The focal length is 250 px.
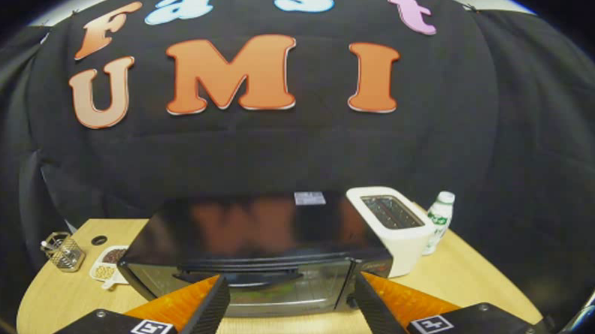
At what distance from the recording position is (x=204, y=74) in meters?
0.619

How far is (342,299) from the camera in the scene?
1.068 feet

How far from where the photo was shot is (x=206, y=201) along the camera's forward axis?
43.5 cm

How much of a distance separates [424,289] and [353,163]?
0.479m

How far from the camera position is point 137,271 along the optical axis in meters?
0.245

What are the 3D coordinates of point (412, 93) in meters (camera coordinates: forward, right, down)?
(0.704, 0.370, -0.283)

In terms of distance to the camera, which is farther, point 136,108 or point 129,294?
point 136,108

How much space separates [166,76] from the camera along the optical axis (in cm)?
60.4

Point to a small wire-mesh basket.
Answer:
(64, 251)

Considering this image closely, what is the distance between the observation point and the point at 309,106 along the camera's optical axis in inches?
27.29

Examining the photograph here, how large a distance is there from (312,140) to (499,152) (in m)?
0.780

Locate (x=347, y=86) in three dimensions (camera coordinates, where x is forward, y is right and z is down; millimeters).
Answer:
(681, 146, -274)

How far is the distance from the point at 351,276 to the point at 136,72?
0.809m

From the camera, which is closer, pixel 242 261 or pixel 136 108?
pixel 242 261

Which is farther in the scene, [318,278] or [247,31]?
[247,31]

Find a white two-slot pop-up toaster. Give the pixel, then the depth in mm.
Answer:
[397,227], 411 mm

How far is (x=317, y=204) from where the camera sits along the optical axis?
0.433 meters

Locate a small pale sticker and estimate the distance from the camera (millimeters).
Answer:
[309, 198], 459 millimeters

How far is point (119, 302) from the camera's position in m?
0.325

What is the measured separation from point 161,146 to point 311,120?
18.42 inches
